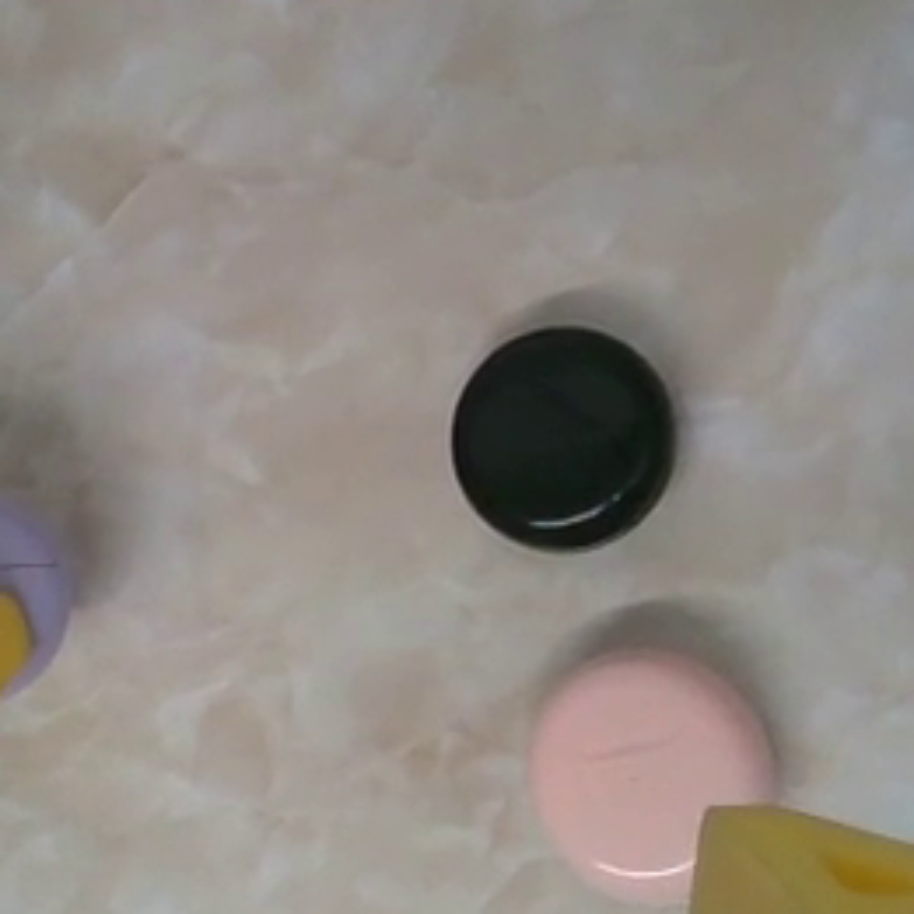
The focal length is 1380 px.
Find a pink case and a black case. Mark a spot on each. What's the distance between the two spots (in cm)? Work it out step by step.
Pink case: at (653, 779), depth ≈ 26.8 cm
Black case: at (569, 432), depth ≈ 29.2 cm
Gap in the image plane ≈ 6.7 cm
Depth gap = 29.2 - 26.8 = 2.4 cm
Straight-line distance = √(gap in the image plane² + depth gap²) = √(6.7² + 2.4²) = 7.1 cm
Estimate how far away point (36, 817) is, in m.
0.352
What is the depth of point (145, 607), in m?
0.351
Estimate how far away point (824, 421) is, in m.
0.289
